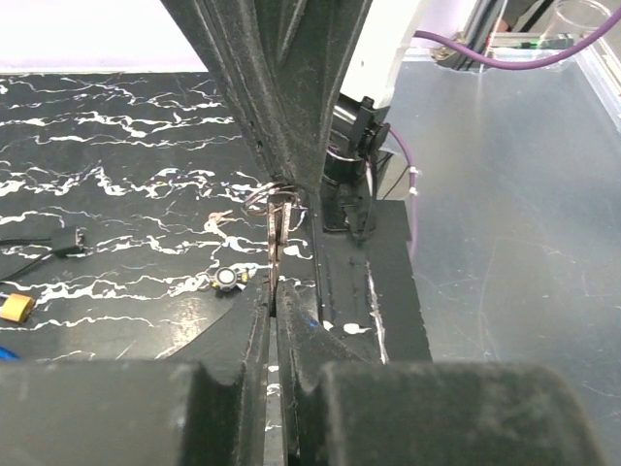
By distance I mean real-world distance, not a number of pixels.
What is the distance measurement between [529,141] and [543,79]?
168mm

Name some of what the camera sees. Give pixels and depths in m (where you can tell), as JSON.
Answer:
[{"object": "key", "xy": [274, 254]}, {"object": "thin black cable", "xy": [66, 241]}, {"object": "small orange padlock", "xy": [18, 308], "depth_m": 0.446}]

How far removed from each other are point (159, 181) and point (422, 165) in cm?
38.0

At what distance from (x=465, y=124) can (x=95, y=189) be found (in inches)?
22.30

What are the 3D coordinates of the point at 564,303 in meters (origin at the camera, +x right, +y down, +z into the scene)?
(0.309, 0.086, 0.533)

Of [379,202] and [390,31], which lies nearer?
[390,31]

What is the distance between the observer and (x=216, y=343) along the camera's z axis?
0.085 metres

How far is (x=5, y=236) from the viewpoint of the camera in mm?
504

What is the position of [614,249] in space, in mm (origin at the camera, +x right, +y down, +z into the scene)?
(403, 21, 584)

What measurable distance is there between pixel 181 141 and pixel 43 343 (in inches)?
12.94

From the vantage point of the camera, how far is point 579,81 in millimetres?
771

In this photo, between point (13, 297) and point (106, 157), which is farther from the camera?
point (106, 157)

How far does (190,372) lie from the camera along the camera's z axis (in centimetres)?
3.6

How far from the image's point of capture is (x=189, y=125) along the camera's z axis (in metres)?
0.631

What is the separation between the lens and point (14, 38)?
663 millimetres

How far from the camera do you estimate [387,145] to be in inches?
25.54

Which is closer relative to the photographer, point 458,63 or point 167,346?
point 167,346

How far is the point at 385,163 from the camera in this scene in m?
0.620
